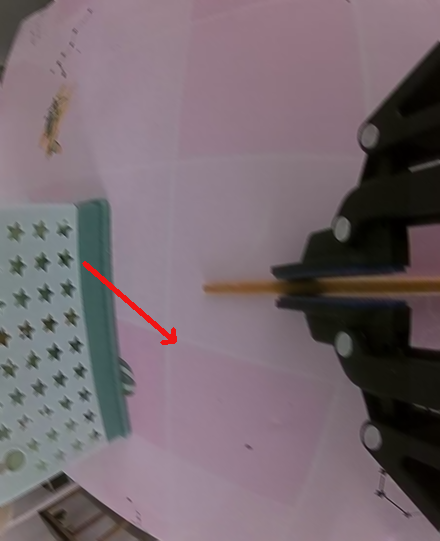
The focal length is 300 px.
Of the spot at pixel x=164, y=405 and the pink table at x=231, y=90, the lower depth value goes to the pink table at x=231, y=90.
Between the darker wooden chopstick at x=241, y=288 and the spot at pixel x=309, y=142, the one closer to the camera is the spot at pixel x=309, y=142.
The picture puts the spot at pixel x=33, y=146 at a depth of 24.2 centimetres.
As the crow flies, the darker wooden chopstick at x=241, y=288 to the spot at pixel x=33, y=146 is 25.8 centimetres.
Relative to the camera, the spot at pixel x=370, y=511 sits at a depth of 11.5 centimetres.
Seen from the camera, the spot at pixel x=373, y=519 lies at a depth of 11.3 centimetres.
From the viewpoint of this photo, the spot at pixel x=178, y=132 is 15.2 centimetres away.
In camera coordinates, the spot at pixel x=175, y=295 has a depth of 16.7 centimetres.
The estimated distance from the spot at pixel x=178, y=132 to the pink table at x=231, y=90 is 3.7 centimetres.
